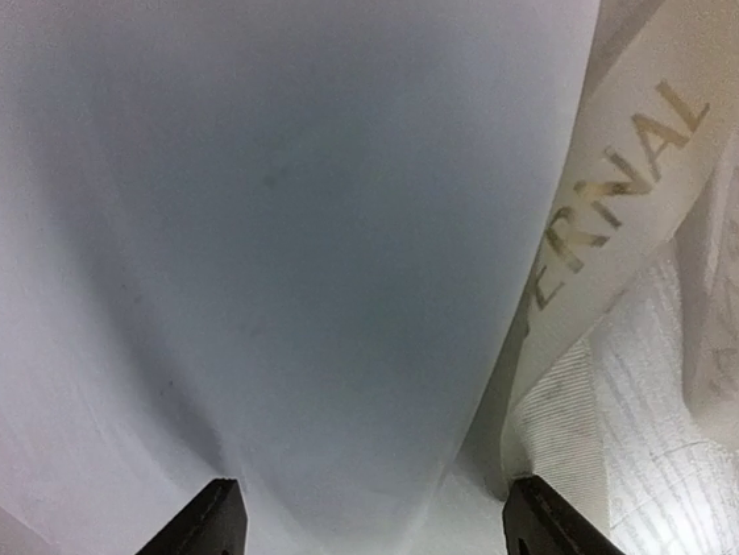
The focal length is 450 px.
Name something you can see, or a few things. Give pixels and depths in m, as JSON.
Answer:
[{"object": "cream ribbon", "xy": [622, 182], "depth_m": 0.064}, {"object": "paper", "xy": [291, 222], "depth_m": 0.080}]

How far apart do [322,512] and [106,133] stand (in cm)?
10.6

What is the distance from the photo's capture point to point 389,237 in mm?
77

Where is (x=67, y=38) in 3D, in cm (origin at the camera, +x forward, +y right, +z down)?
(7.5, -6.6, -5.2)

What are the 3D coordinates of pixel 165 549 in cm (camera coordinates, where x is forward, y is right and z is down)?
(6.3, -3.5, 4.7)

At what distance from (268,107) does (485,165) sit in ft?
0.125

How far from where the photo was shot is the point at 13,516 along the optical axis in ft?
0.613

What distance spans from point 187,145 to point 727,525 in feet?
0.553

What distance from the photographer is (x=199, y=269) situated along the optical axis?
8.9cm

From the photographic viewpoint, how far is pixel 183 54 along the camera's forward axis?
0.237ft

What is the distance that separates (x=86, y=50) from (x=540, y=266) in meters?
0.101

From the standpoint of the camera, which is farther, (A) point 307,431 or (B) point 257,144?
(A) point 307,431

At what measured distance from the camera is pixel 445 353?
3.32 inches

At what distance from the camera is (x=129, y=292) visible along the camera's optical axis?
0.312 ft

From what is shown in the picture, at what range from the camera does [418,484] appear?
0.099 m

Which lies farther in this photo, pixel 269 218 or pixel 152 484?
pixel 152 484

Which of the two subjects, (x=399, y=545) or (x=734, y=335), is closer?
(x=734, y=335)

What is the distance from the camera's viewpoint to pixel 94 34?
0.241 feet
